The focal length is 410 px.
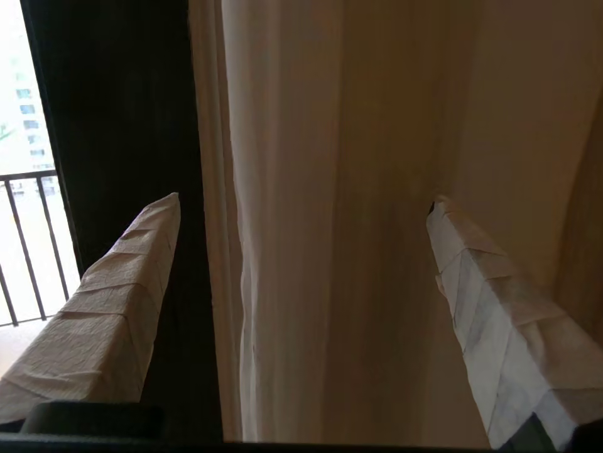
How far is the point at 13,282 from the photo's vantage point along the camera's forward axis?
176.0cm

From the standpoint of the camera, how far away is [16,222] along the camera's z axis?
1701 millimetres

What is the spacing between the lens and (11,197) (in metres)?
1.67

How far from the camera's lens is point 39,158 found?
67.15 inches

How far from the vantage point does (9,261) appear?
5.665 feet
